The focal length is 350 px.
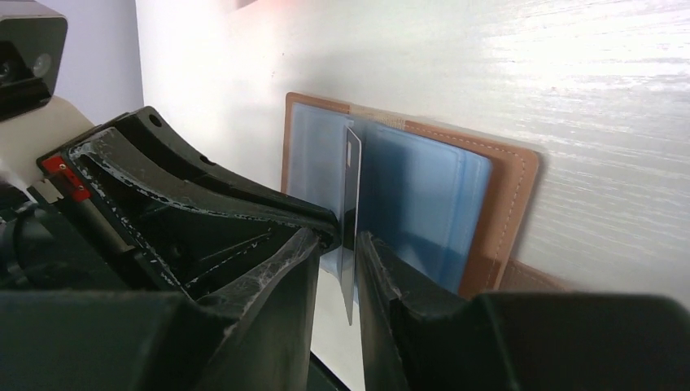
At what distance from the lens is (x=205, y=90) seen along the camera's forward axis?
360mm

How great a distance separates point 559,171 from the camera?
0.115m

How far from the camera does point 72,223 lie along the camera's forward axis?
0.142 m

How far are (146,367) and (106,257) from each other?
0.498ft

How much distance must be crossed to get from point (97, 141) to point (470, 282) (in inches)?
6.32

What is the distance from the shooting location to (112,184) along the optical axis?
0.146 m

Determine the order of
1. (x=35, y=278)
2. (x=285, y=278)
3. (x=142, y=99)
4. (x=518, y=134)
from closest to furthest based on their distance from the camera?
(x=285, y=278) → (x=518, y=134) → (x=35, y=278) → (x=142, y=99)

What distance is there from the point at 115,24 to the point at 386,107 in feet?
2.031

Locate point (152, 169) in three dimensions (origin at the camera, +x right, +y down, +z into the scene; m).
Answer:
(-0.086, -0.011, 0.158)

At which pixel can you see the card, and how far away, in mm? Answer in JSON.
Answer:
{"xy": [351, 187], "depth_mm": 185}

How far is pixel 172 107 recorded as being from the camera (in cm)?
46.4

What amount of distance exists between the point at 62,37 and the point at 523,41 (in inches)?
7.32

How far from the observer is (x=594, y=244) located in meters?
0.110

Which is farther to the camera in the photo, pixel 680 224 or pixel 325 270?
pixel 325 270

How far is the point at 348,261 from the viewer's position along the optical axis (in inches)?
7.70

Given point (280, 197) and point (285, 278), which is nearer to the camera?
point (285, 278)

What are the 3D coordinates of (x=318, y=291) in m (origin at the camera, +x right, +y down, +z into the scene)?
(-0.016, 0.066, 0.239)

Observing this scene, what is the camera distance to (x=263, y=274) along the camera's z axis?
0.300ft
